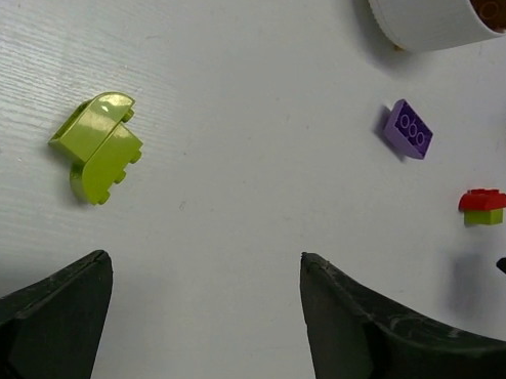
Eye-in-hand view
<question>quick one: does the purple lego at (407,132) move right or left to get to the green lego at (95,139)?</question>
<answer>left</answer>
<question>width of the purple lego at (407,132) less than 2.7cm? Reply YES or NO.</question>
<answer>NO</answer>
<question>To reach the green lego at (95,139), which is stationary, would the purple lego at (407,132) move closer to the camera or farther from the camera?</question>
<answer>closer</answer>
